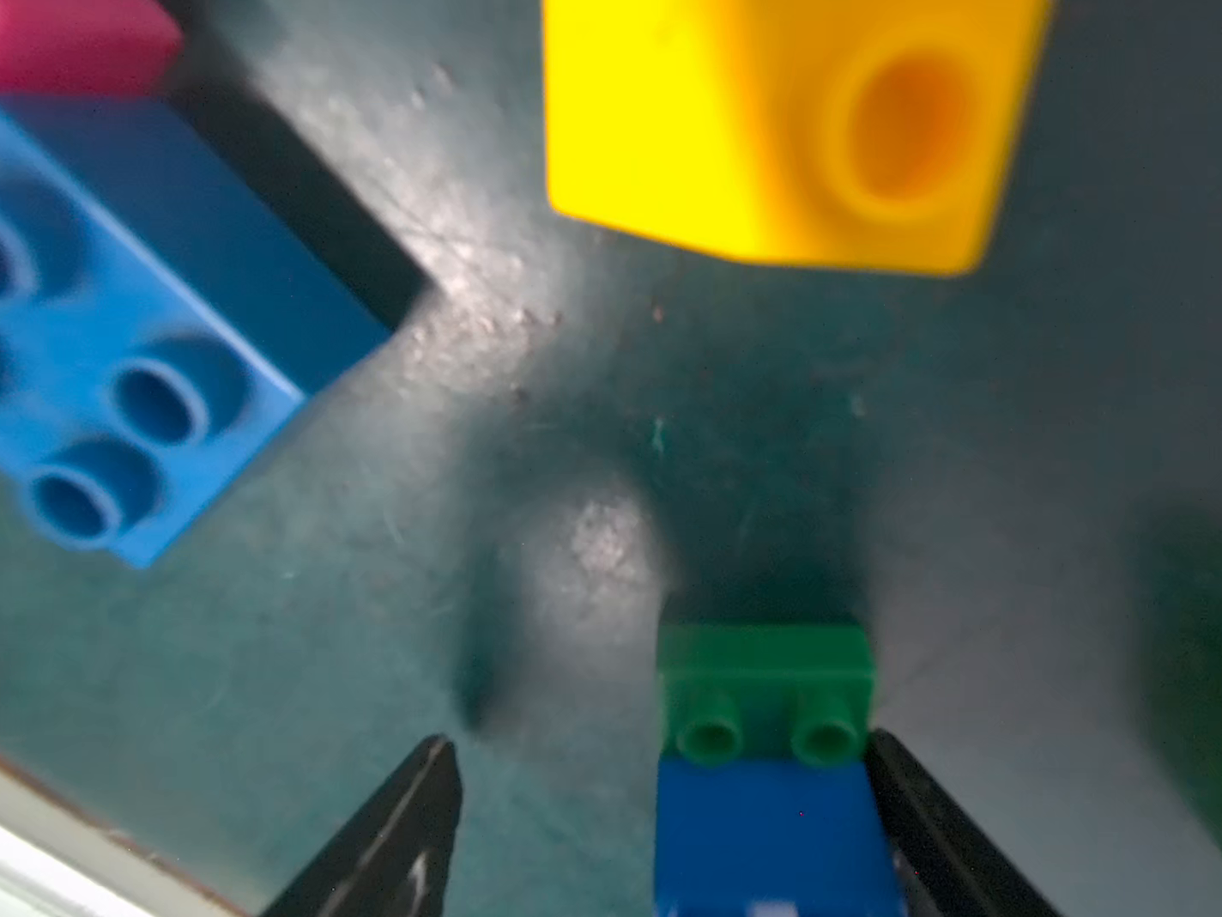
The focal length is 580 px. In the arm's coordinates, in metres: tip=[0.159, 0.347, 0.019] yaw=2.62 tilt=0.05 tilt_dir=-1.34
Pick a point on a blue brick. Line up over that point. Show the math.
Blue brick: pixel (775, 838)
Going straight down, the gripper lands at: (644, 728)
Offset right in the picture ≈ 0.018 m
Offset up in the picture ≈ 0.010 m (as if seen from straight overhead; perspective puts the point's pixel below the landing spot)
Picture right, in the arm's axes = (cos(yaw), sin(yaw)) = (cos(2.62), sin(2.62)) = (-0.867, 0.498)
Picture up, in the arm's axes = (-sin(yaw), cos(yaw)) = (-0.498, -0.867)
Move = offset right × picture right + offset up × picture up = 0.018 × (-0.867, 0.498) + 0.010 × (-0.498, -0.867) = (-0.021, 0.000) m
Goal = tip + move = (0.159, 0.347) + (-0.021, 0.000) = (0.138, 0.347) m
Distance to move = √((-0.021)² + 0.000²) = 0.021 m
Already lined up (within 0.02 m)? 0.021 ≥ 0.02, so no
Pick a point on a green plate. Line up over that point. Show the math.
Green plate: pixel (765, 669)
Going straight down, the gripper lands at: (644, 728)
Offset right in the picture ≈ 0.017 m
Offset up in the picture ≈ 0.026 m
Picture right, in the arm's axes = (cos(yaw), sin(yaw)) = (cos(2.62), sin(2.62)) = (-0.867, 0.498)
Picture up, in the arm's axes = (-sin(yaw), cos(yaw)) = (-0.498, -0.867)
Move = offset right × picture right + offset up × picture up = 0.017 × (-0.867, 0.498) + 0.026 × (-0.498, -0.867) = (-0.028, -0.014) m
Goal = tip + move = (0.159, 0.347) + (-0.028, -0.014) = (0.131, 0.333) m
Distance to move = √((-0.028)² + (-0.014)²) = 0.031 m
Already lined up (within 0.02 m)? 0.031 ≥ 0.02, so no
